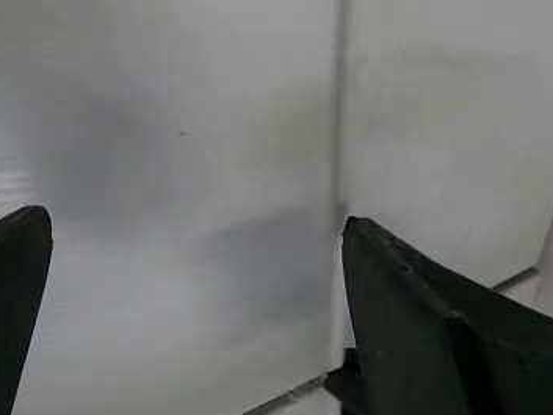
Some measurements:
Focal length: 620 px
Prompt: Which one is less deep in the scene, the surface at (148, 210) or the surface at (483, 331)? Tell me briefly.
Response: The nearer one is the surface at (483, 331).

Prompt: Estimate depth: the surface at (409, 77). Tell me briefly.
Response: Close to 39.9 cm.

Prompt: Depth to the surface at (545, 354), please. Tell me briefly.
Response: Approximately 7.0 cm.

